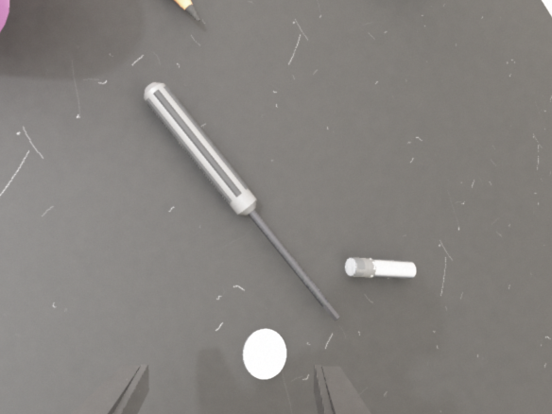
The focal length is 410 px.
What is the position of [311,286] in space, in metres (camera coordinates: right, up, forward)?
(0.018, -0.040, 0.210)

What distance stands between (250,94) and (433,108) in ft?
0.498

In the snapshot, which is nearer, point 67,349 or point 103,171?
point 67,349

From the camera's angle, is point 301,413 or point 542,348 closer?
point 301,413

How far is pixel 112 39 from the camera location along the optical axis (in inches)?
7.95

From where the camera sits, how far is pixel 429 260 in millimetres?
265

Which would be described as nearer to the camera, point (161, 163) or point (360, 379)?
point (161, 163)

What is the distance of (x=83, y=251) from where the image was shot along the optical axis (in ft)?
0.566

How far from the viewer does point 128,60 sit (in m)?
0.203

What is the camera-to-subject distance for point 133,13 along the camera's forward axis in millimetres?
211

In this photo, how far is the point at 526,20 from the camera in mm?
415

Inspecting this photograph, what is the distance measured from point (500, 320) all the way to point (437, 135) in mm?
135

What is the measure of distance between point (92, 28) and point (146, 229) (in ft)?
0.332

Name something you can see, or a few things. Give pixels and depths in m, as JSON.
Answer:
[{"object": "battery", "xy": [379, 268], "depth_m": 0.231}, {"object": "screwdriver", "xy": [219, 172], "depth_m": 0.197}, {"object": "coin", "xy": [264, 353], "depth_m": 0.196}]

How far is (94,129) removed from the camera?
0.187 meters

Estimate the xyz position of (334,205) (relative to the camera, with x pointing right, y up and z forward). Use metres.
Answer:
(0.034, 0.001, 0.240)

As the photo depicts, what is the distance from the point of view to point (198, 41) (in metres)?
0.225

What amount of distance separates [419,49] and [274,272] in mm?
218
